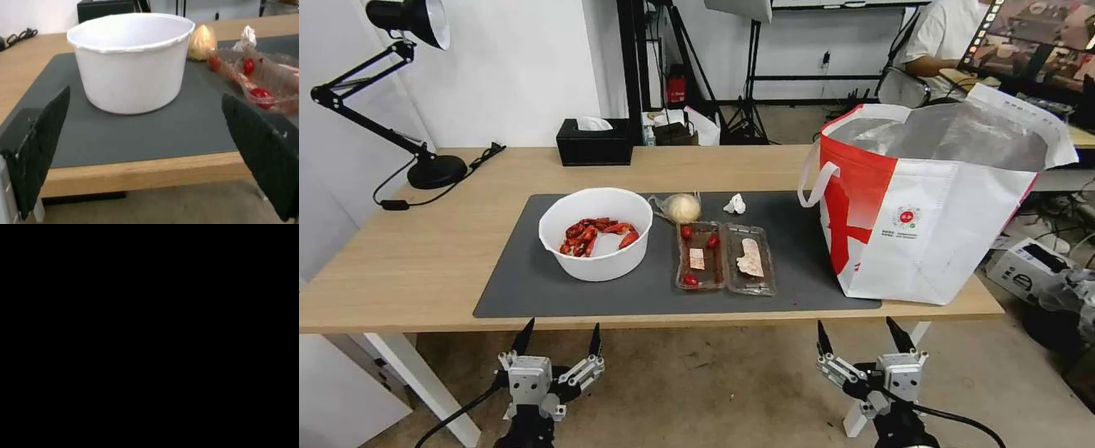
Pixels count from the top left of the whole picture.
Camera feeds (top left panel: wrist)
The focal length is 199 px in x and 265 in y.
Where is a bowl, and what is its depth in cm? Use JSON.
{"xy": [132, 62], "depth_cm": 29.4}
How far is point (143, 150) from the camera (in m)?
0.276
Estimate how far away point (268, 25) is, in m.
0.725
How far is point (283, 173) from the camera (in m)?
0.077
